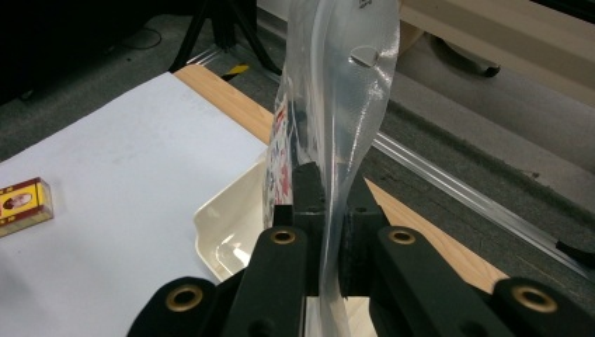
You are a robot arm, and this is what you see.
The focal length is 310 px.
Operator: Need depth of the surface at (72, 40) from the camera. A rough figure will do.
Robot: 1303mm
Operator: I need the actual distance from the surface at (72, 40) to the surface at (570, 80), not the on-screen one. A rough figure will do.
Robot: 1916mm
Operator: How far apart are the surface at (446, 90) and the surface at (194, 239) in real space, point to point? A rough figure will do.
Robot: 1466mm
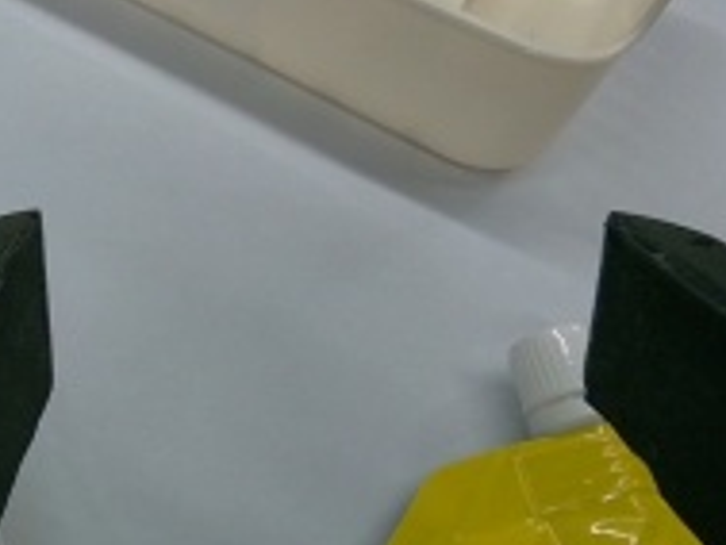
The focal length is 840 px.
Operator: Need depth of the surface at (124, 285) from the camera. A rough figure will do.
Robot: 184mm
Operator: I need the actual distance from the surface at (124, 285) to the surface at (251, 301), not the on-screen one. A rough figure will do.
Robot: 29mm
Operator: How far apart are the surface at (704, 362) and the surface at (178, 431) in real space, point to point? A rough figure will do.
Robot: 110mm
